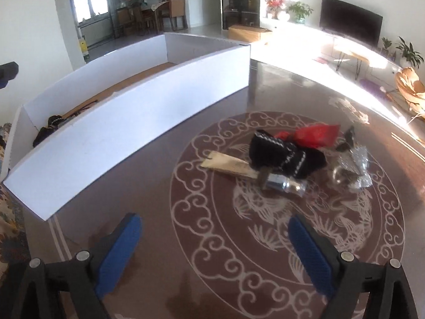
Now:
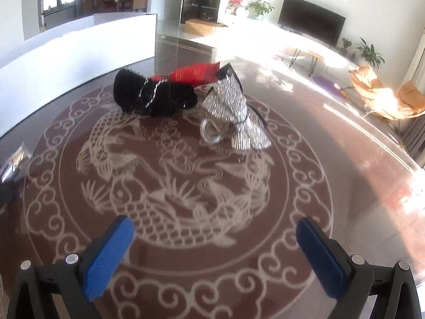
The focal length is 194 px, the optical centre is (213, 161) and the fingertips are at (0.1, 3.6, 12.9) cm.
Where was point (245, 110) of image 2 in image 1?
[364, 164]
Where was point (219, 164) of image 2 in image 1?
[342, 202]
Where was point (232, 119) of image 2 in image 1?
[358, 173]
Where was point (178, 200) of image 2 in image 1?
[326, 233]
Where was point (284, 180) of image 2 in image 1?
[379, 210]
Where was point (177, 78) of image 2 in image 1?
[301, 136]
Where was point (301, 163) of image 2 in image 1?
[386, 195]
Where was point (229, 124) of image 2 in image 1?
[353, 174]
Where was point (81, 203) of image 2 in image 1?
[255, 245]
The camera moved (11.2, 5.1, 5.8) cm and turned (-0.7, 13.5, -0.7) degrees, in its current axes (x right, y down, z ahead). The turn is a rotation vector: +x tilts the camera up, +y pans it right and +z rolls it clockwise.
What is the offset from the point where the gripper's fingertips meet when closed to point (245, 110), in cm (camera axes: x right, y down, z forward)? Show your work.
In image 1: (364, 164)
Lens distortion: too large to triangulate
Depth by eye ≈ 16.8 cm
Right of the camera ≈ 2.9 cm
Down from the camera ≈ -4.6 cm
Offset = (right, down, depth) - fingertips = (2.9, -4.6, 16.8) - (0.1, 3.6, 12.9) = (2.8, -8.2, 3.9) cm
Between the fingers? no
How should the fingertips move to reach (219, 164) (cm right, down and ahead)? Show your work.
In image 1: (342, 202)
Lens distortion: too large to triangulate
Depth by eye ≈ 18.8 cm
Right of the camera = (x - centre x) * depth / focal length = (219 - 213) * 18.8 / 194 = 0.6 cm
Down from the camera = (y - centre y) * depth / focal length = (164 - 161) * 18.8 / 194 = 0.3 cm
Offset = (right, down, depth) - fingertips = (0.6, 0.3, 18.8) - (0.1, 3.6, 12.9) = (0.5, -3.3, 5.9) cm
Between the fingers? no
